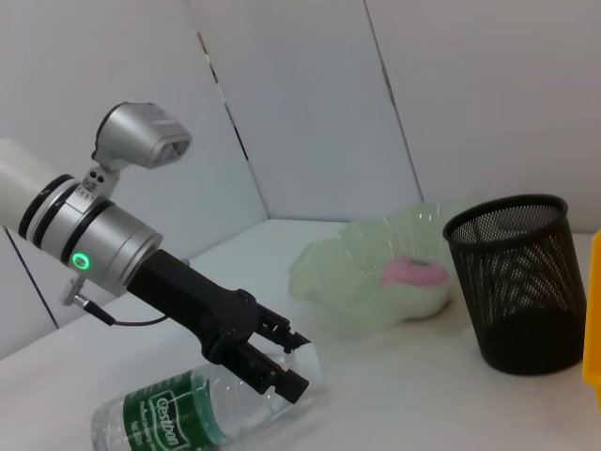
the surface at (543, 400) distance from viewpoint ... 36.7 cm
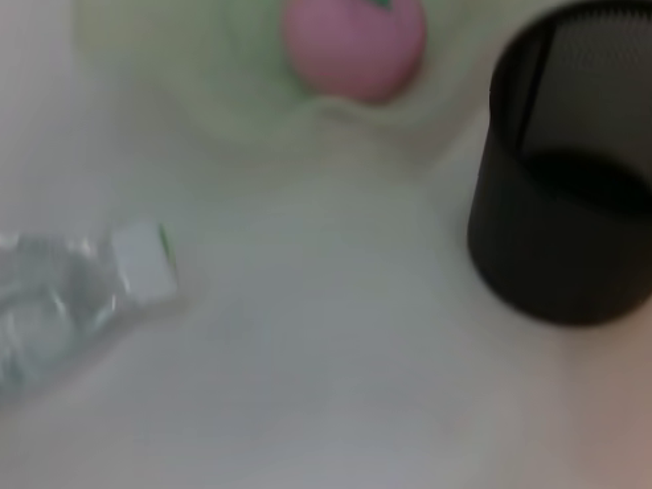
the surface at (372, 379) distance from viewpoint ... 31.4 cm
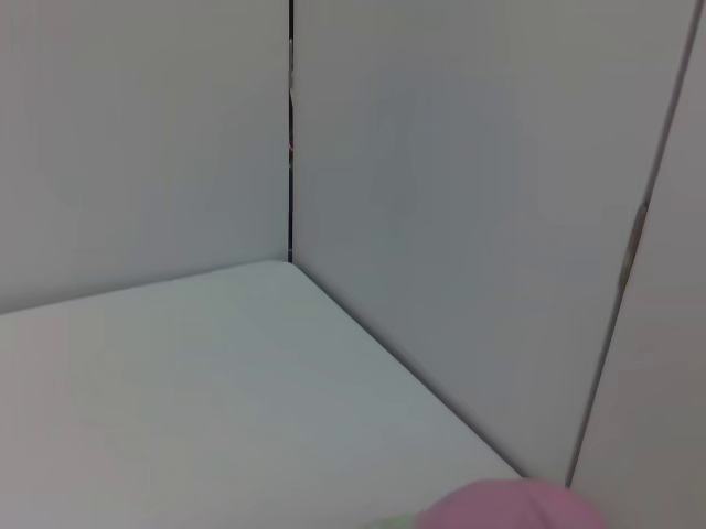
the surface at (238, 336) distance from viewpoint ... 58.8 cm
